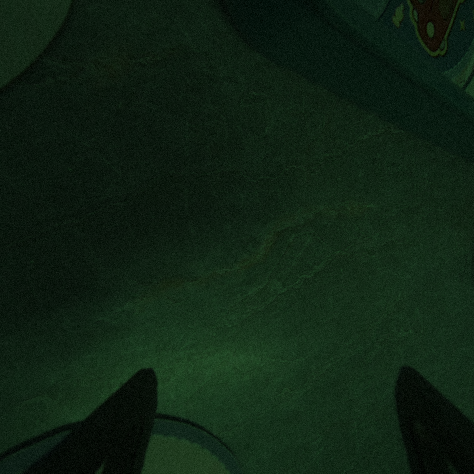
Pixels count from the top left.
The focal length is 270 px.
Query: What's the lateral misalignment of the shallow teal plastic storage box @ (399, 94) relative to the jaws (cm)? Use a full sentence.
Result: Measured left/right from the fingertips, the shallow teal plastic storage box @ (399, 94) sits 7.0 centimeters to the right.
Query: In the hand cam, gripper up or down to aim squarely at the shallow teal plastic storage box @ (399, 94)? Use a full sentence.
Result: Seen from the hand camera, aiming at the shallow teal plastic storage box @ (399, 94) calls for a shift up.
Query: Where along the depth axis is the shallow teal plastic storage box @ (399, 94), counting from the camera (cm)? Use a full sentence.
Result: The distance between the lens and the shallow teal plastic storage box @ (399, 94) is 14.2 centimeters.
